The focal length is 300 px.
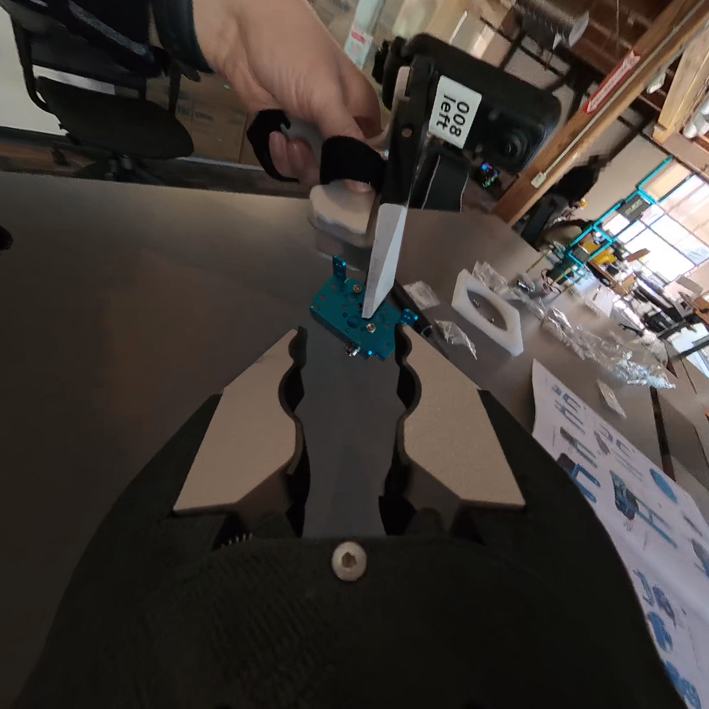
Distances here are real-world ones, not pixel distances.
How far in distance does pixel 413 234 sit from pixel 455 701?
53.0 cm

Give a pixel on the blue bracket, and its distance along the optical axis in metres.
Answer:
(351,318), 0.179 metres

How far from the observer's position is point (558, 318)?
607mm

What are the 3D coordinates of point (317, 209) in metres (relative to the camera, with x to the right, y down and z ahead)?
(-0.022, -0.084, 0.173)

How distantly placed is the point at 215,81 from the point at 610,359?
270.1 centimetres

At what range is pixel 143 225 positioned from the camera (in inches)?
9.00

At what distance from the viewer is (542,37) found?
494.7 centimetres

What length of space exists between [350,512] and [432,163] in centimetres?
225.1

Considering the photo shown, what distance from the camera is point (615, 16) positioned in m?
4.228

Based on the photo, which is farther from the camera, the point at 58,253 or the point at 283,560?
the point at 58,253

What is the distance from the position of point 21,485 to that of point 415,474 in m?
0.158

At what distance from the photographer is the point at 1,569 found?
105mm

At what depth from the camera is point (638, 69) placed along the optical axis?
259.8 cm

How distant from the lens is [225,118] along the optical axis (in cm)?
219.5

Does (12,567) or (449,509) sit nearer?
(449,509)

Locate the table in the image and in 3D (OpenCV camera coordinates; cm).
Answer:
(115,268), at (-15.7, -5.7, 19.6)

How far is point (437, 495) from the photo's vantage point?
0.216 feet

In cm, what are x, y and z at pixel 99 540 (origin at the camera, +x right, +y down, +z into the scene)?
(-4.9, 3.6, 5.7)

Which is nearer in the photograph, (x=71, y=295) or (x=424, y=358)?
(x=424, y=358)
